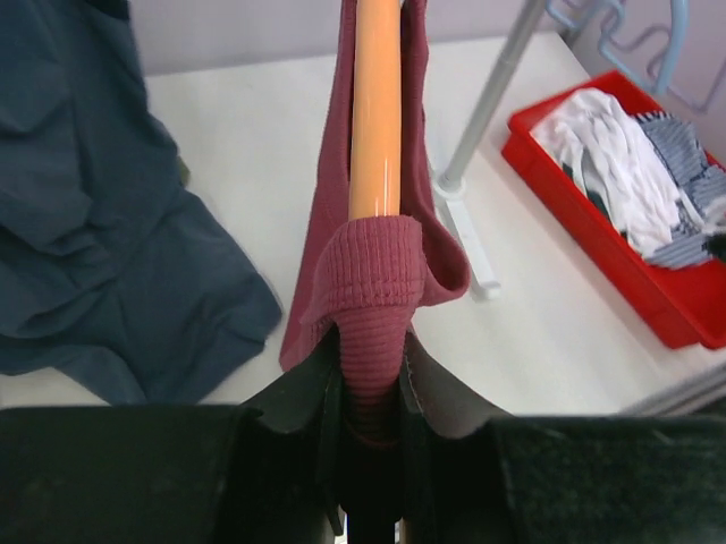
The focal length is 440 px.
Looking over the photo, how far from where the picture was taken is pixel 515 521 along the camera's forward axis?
0.097ft

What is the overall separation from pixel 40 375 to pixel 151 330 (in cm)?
12.5

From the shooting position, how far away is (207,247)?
1.778 feet

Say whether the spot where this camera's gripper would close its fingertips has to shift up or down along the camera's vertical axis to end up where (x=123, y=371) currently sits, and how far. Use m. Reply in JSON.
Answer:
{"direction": "down", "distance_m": 0.086}

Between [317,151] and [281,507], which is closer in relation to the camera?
[281,507]

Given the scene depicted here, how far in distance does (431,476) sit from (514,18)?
1002 mm

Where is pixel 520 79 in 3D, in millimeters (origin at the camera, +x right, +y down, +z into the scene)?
(289, -368, 839)

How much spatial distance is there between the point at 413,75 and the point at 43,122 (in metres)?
0.331

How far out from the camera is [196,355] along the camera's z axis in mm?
510

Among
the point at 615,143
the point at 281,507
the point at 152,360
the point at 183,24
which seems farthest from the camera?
the point at 615,143

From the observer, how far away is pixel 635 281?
2.033 feet

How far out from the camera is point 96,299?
0.470 m

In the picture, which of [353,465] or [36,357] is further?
[36,357]

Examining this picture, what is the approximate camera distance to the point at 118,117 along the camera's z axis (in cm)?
43.5

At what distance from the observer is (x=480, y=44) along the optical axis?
0.858m

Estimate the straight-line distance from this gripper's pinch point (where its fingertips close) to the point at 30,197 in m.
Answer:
0.319

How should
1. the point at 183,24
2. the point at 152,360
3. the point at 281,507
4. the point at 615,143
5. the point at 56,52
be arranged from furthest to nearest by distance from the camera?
1. the point at 615,143
2. the point at 183,24
3. the point at 152,360
4. the point at 56,52
5. the point at 281,507

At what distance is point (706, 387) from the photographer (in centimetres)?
62.4

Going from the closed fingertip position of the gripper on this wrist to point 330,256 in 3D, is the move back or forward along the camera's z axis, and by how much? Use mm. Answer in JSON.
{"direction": "back", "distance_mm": 45}

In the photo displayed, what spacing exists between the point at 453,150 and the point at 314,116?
0.232 m

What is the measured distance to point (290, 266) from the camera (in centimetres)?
59.1

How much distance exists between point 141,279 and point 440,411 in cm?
50.9

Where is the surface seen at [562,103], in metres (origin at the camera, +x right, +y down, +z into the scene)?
(0.325, -0.284, 0.739)

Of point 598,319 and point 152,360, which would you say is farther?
point 598,319

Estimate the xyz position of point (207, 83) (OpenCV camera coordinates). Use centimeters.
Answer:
(-25.6, -30.0, 69.5)

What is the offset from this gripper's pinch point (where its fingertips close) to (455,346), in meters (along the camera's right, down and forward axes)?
(0.113, 0.078, 0.436)

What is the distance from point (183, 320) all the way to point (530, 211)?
1.749 ft
